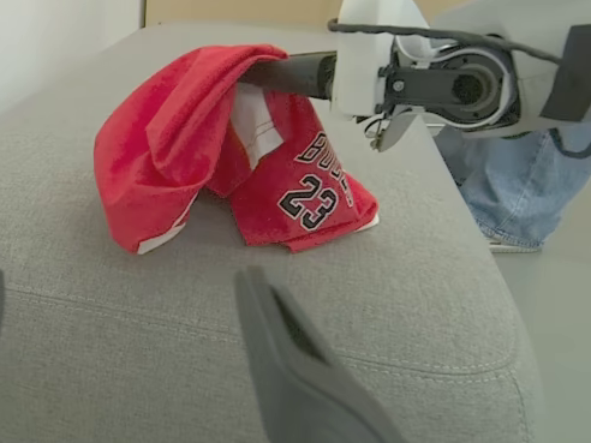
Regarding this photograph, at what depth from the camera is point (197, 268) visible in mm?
407

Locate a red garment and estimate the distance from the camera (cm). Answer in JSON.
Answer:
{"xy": [204, 145], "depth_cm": 35.8}

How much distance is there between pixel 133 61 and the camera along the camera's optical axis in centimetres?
88.3

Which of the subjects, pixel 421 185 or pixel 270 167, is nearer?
pixel 270 167

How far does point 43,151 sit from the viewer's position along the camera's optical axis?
1.658 ft

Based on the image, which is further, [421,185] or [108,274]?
[421,185]

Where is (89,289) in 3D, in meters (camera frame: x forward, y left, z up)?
(0.383, 0.140, -0.047)

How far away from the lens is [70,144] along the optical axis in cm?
52.3

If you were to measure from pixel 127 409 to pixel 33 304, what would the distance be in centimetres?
9.9

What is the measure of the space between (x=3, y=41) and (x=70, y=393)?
89.7 centimetres

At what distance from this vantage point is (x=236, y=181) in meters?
0.43

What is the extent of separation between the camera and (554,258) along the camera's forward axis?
1.34 metres

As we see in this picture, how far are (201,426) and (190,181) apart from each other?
162 mm

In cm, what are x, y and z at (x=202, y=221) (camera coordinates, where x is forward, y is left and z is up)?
(44.4, 7.0, 0.1)

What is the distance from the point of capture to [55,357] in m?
0.37

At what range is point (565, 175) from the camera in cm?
120.6

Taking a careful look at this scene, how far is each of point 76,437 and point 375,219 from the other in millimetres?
283
